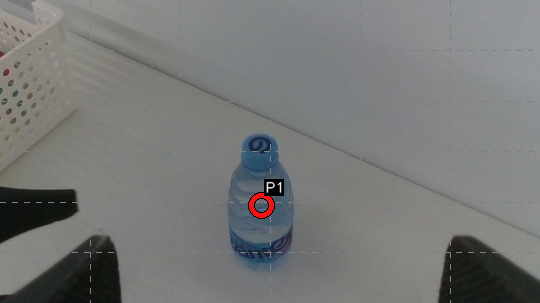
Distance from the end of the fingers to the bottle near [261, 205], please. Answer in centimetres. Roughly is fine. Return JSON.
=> {"value_cm": 35}
